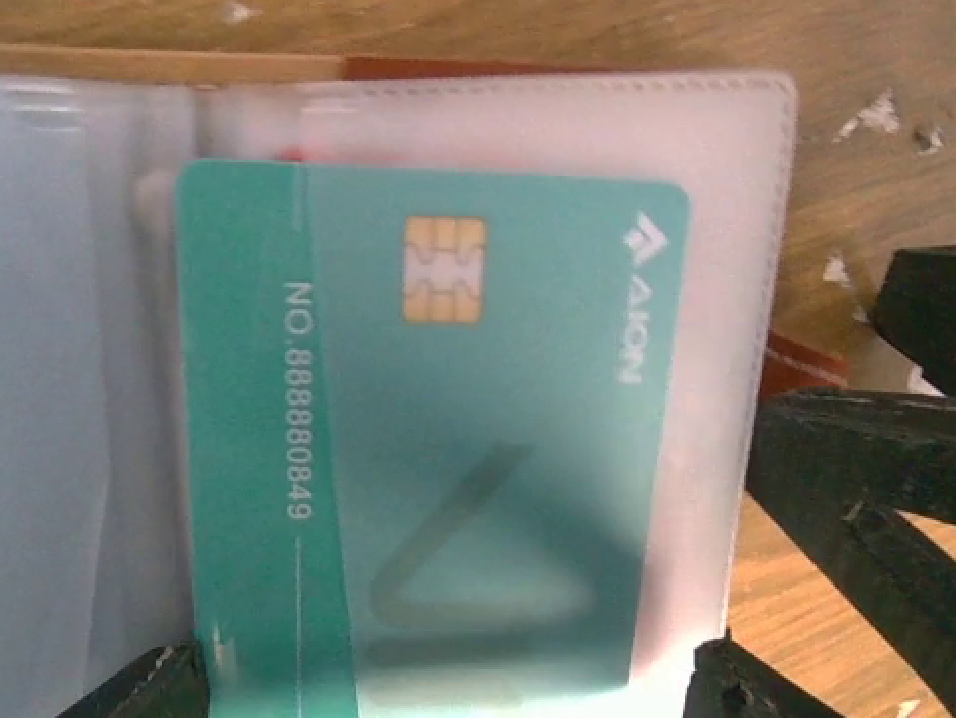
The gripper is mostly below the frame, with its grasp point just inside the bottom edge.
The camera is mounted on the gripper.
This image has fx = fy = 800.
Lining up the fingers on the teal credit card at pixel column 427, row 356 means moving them 2 mm left and 40 mm up.
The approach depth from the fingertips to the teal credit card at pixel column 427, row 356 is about 9 mm.
